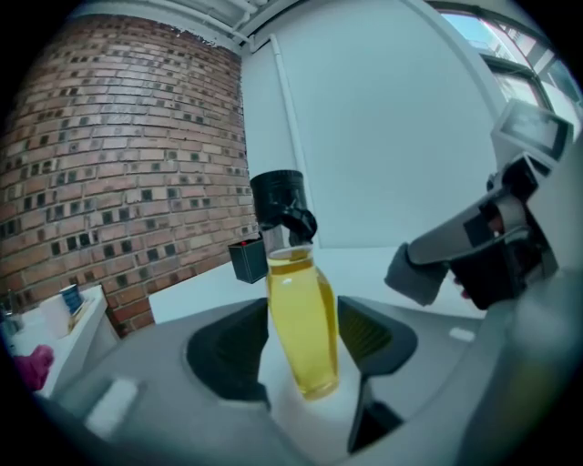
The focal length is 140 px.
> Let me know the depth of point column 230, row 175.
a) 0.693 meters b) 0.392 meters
a) 0.693 meters
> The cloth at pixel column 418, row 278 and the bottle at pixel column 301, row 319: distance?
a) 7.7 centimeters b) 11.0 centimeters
b) 11.0 centimeters
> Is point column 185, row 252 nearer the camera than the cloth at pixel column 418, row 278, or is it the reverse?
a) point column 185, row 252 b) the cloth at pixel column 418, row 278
b) the cloth at pixel column 418, row 278
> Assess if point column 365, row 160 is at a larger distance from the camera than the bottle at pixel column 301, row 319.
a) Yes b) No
a) Yes
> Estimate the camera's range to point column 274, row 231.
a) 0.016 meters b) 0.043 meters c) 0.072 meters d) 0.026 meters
c) 0.072 meters
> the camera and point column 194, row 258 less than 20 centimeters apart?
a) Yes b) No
b) No
